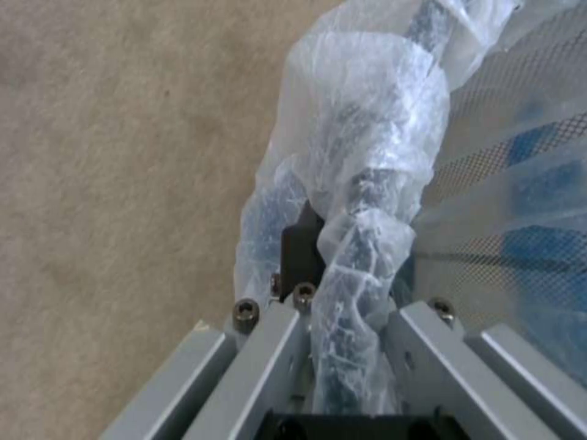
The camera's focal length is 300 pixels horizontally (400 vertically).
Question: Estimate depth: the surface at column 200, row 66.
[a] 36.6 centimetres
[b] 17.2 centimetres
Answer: [a]

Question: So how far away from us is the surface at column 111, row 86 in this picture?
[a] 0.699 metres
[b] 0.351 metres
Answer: [b]

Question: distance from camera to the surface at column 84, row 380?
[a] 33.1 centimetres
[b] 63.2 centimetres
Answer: [a]

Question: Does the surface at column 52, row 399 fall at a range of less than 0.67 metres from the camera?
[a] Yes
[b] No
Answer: [a]

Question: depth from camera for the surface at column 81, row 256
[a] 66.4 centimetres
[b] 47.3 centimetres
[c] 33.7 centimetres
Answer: [c]

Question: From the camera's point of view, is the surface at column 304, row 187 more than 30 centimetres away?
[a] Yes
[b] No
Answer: [b]

